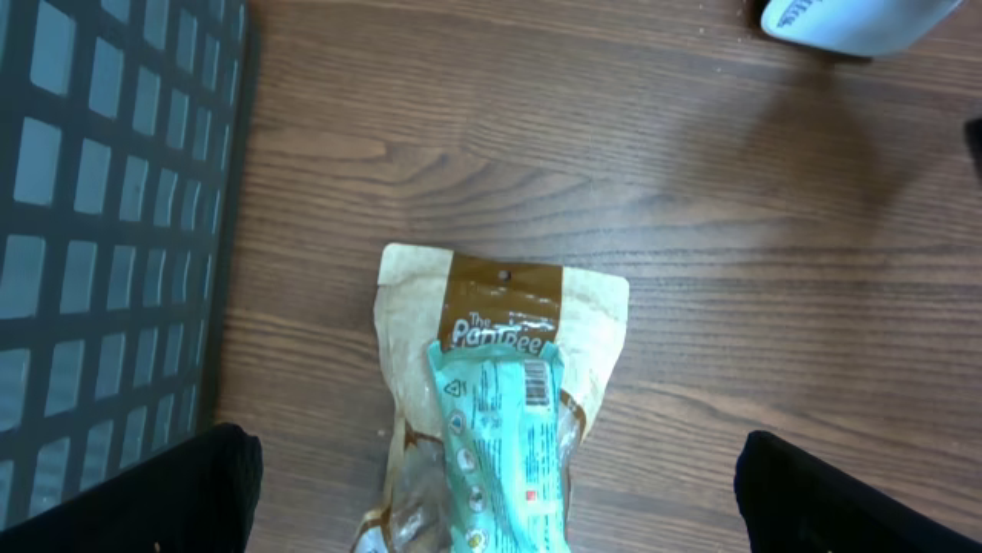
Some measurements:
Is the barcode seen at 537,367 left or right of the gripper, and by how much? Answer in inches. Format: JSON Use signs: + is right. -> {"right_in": 1.0}
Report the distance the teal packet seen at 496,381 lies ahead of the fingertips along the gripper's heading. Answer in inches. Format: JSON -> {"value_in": 5.7}
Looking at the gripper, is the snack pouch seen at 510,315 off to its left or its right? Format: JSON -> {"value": "right"}
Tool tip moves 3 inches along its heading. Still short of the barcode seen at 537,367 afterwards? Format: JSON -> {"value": true}
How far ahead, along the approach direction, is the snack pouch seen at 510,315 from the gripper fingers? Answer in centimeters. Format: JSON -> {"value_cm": 18.1}
